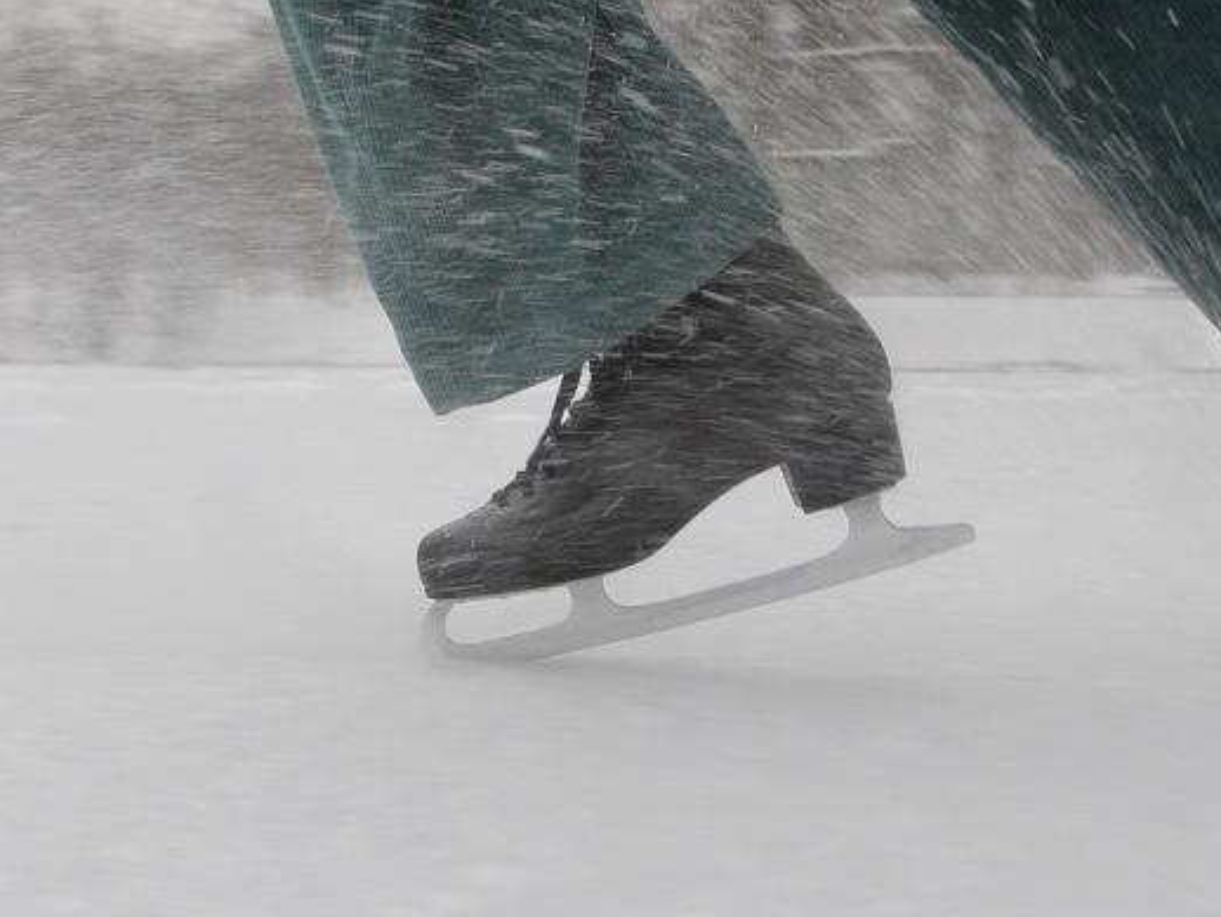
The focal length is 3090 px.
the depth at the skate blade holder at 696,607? 164.3 cm
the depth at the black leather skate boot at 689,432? 163.8 cm
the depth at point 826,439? 164.7 cm
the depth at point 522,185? 155.8 cm
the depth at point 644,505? 164.8 cm
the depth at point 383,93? 155.6 cm
